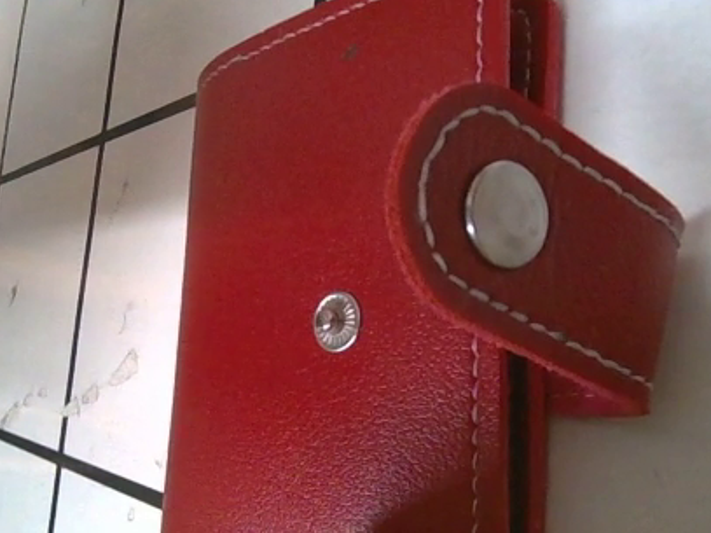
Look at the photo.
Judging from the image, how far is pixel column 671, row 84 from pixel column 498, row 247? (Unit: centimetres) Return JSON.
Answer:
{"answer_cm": 4.4}
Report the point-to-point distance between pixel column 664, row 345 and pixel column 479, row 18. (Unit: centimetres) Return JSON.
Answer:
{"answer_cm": 4.8}
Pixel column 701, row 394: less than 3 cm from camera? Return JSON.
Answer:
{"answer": false}
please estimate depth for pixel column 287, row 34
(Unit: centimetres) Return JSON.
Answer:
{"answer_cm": 12.0}
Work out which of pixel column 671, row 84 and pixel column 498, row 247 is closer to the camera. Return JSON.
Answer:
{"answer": "pixel column 498, row 247"}
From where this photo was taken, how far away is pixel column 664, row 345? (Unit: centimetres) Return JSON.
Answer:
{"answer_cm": 8.5}
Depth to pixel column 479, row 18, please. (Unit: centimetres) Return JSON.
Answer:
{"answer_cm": 9.4}
